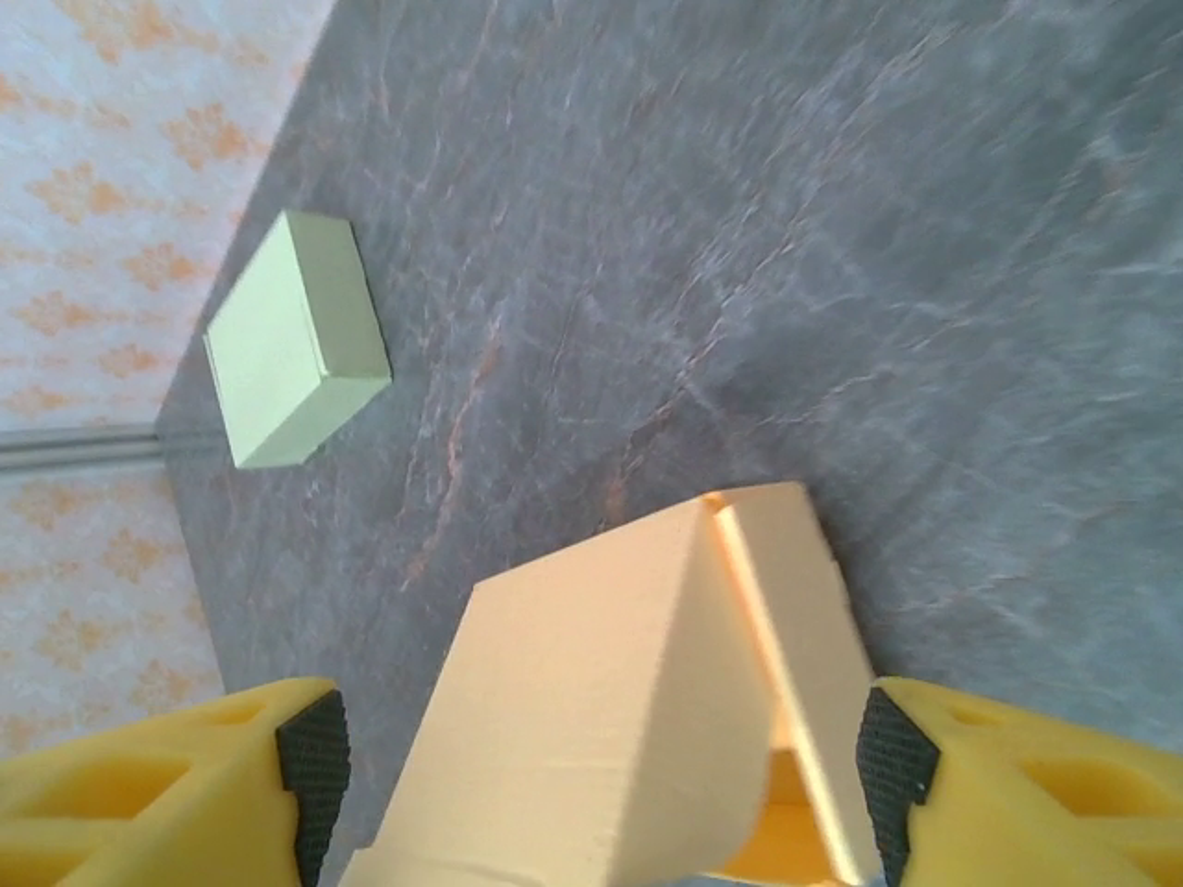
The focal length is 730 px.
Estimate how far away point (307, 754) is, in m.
0.082
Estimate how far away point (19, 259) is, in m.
0.512
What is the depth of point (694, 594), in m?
0.189
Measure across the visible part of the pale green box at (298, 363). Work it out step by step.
True size: about 13.3 cm
Endpoints: (267, 235), (319, 445)
Size in the image = sqrt((319 - 267)^2 + (445 - 235)^2) = 216 px
